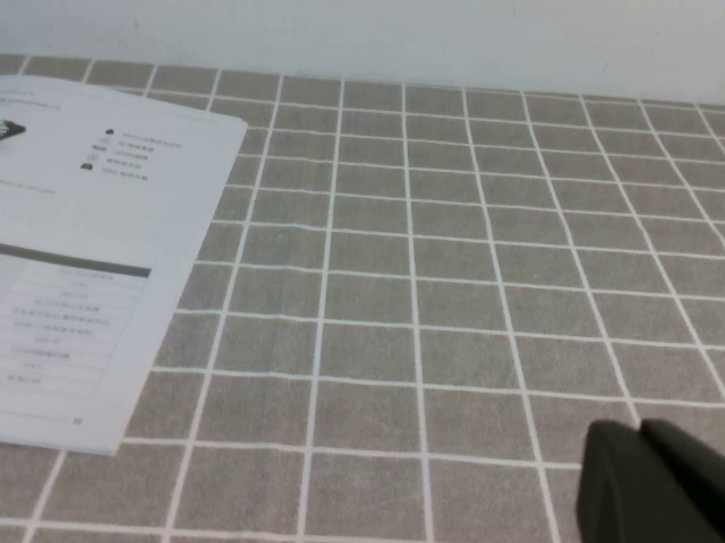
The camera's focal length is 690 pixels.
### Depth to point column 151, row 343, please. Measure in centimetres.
32.9

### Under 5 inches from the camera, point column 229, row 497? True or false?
false

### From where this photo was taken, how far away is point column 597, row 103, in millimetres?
578

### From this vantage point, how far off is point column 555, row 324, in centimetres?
36.9

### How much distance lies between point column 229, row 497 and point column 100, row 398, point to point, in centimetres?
7.5

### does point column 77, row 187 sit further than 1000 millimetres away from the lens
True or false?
false

